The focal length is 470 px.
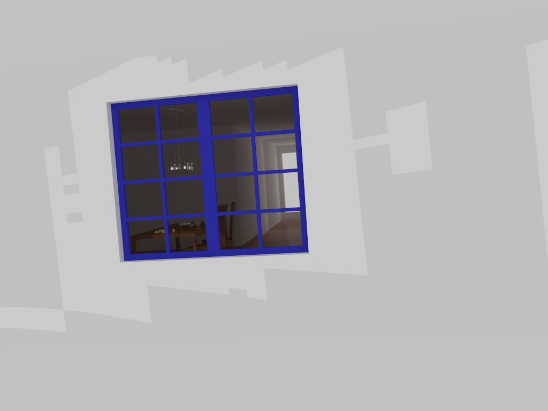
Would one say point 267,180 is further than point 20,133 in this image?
Yes

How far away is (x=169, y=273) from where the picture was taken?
166 inches

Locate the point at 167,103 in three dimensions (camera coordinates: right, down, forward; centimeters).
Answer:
(-94, -91, 420)

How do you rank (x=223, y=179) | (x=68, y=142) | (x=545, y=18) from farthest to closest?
(x=223, y=179) > (x=68, y=142) > (x=545, y=18)

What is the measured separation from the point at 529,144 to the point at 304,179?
1795 mm

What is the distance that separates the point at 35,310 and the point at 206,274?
1.69 meters

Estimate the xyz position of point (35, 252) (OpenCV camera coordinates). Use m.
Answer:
(-2.20, 0.43, 4.37)

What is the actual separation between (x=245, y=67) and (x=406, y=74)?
1328 millimetres

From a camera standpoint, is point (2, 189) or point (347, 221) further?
point (2, 189)

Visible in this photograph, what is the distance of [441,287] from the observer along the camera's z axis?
154 inches

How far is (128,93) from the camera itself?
13.7 ft

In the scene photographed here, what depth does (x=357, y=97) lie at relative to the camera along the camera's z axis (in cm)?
390

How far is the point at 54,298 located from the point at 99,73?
82.1 inches

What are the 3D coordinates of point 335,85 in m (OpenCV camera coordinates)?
(0.51, -0.99, 3.92)

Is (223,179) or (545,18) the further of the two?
(223,179)

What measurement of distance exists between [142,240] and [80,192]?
18.3 ft

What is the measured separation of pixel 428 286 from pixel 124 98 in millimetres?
3061

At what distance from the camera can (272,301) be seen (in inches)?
161

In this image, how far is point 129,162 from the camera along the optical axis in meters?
9.65

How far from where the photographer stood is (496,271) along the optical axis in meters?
3.84

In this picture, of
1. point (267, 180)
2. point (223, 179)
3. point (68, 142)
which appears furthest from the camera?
point (267, 180)

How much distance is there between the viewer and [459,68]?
3.78 meters

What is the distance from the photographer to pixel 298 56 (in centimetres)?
394
